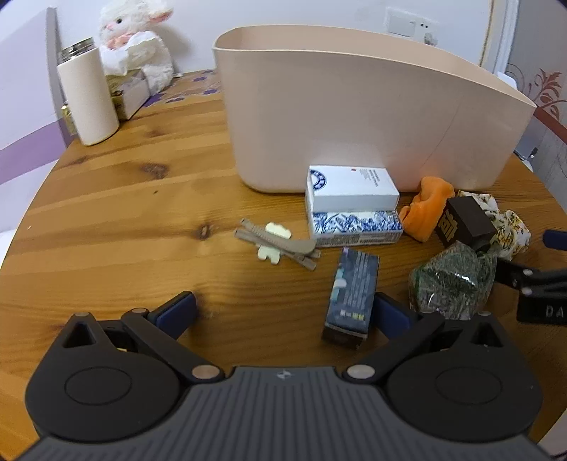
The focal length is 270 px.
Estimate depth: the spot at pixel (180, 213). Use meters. About 0.207 m
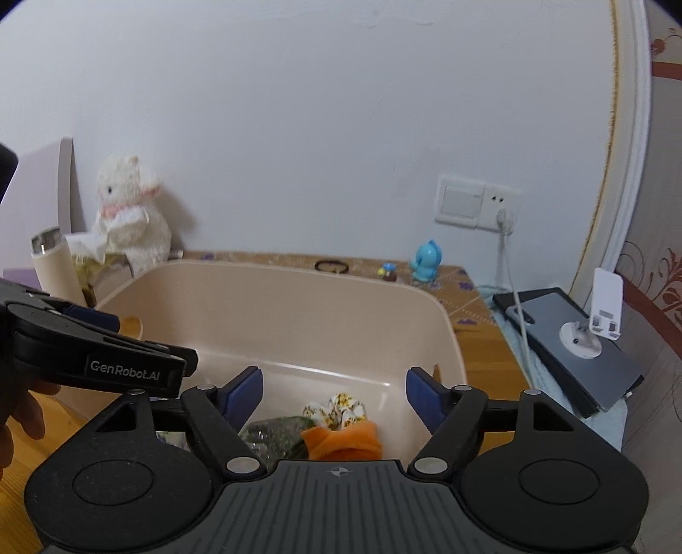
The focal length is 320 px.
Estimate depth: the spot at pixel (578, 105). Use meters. About 0.418 m
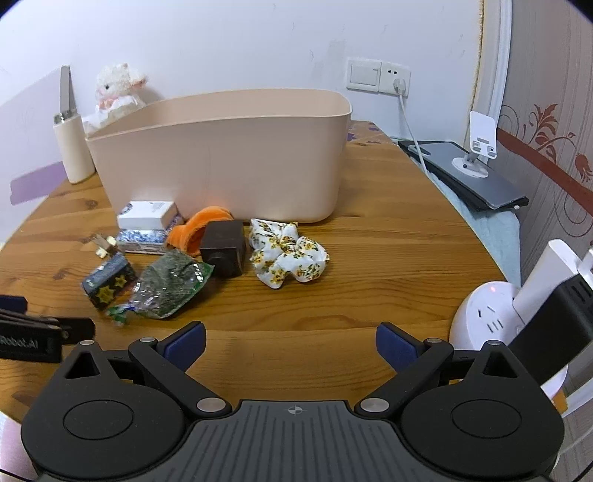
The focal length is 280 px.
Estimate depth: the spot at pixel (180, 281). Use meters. About 0.200 m
